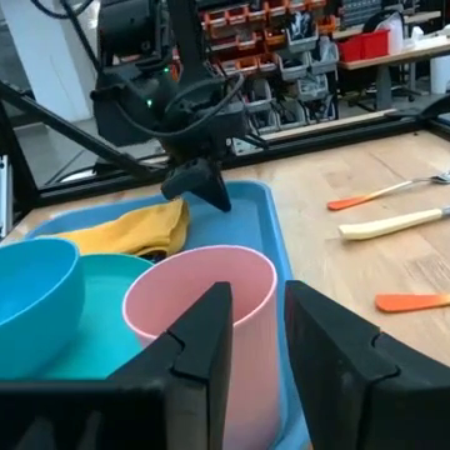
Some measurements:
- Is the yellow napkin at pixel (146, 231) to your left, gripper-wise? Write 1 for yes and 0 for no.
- 1
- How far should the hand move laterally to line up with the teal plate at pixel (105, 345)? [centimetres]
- For the teal plate at pixel (105, 345): 10.4 centimetres to the left.
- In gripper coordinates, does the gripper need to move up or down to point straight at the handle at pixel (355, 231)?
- In the tool frame, the vertical direction toward the handle at pixel (355, 231) is down.
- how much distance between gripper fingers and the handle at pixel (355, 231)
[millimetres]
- The handle at pixel (355, 231) is 329 millimetres away.
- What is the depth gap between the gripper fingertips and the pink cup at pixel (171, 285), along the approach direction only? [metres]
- 0.106 metres more.
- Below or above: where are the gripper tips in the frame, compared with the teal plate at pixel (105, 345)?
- In the frame, the gripper tips are above the teal plate at pixel (105, 345).
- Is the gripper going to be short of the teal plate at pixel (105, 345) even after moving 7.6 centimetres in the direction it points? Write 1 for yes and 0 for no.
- 1
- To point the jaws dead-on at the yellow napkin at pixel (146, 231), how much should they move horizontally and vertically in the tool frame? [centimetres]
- The alignment correction needed for the yellow napkin at pixel (146, 231) in the end effector's frame is 9.2 centimetres to the left and 11.3 centimetres down.
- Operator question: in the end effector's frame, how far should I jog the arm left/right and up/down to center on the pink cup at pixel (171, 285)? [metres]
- To line the gripper up with the pink cup at pixel (171, 285) in its own frame, it should move 0.036 metres to the left and 0.056 metres down.
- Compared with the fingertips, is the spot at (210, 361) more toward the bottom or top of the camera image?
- The spot at (210, 361) is nearer the bottom of the camera image than the fingertips.
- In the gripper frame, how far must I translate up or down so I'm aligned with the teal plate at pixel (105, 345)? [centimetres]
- For the arm to point straight at the teal plate at pixel (105, 345), its up/down shift in the end effector's frame is 15.5 centimetres down.
